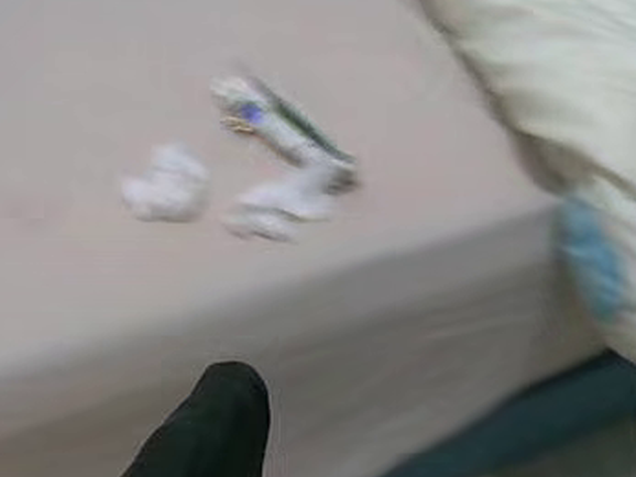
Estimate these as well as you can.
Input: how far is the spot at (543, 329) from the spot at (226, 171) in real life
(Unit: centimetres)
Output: 29.2 cm
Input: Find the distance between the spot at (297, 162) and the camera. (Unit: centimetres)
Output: 56.9 cm
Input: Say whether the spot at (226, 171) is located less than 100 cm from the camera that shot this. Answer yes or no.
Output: yes
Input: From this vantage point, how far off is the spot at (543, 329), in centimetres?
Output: 61.9 cm
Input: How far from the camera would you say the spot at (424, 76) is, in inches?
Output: 24.3 in
